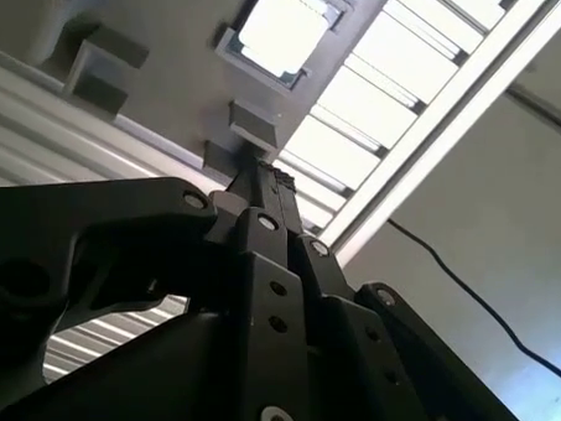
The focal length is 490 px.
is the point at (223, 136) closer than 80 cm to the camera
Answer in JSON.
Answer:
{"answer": true}
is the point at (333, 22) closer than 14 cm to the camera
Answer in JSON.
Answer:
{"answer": false}
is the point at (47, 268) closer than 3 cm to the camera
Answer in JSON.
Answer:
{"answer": false}
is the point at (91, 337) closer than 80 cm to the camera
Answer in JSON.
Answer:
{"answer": true}
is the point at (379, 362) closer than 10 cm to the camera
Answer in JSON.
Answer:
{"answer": true}
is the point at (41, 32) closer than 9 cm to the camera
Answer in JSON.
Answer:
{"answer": false}
